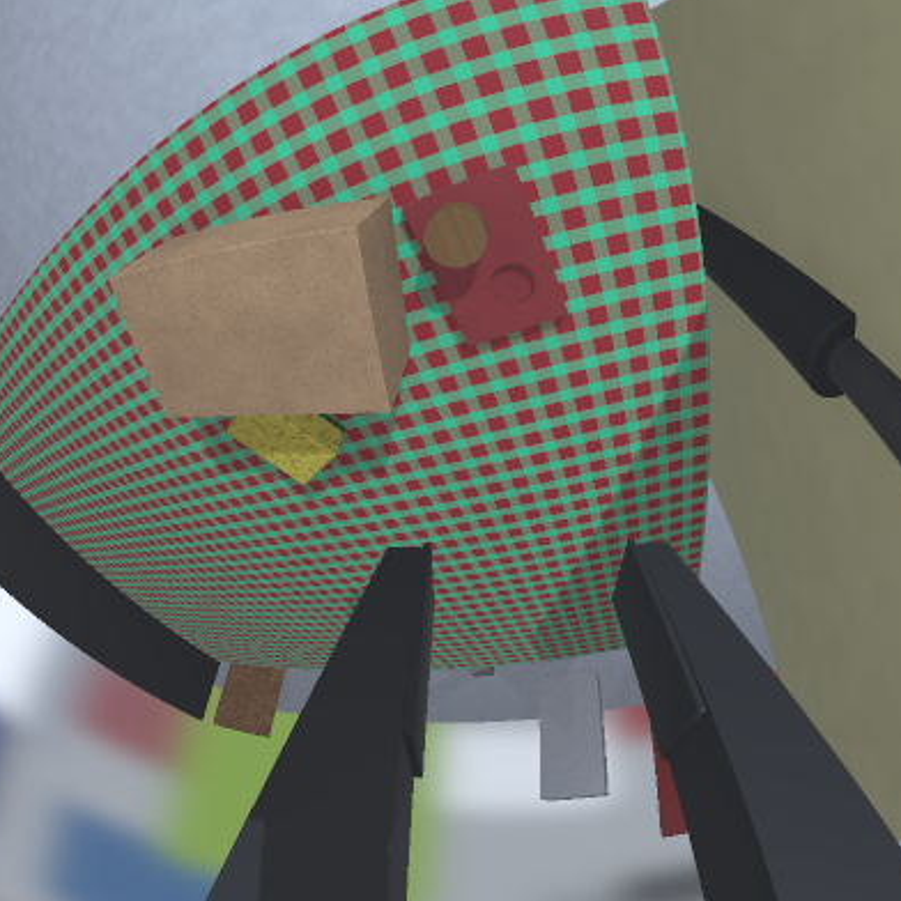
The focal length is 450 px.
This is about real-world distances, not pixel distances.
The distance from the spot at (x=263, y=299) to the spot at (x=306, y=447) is 16 centimetres.
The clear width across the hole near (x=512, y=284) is 3 centimetres.
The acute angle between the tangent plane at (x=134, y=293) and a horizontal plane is 0°.
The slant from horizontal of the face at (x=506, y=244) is 0°.
